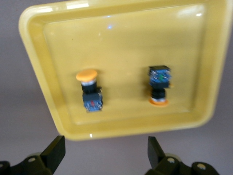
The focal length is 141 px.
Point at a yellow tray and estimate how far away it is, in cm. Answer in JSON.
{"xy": [123, 47], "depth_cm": 26.3}
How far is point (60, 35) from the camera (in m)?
0.251
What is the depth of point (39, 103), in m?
0.310
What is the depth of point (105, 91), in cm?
30.1
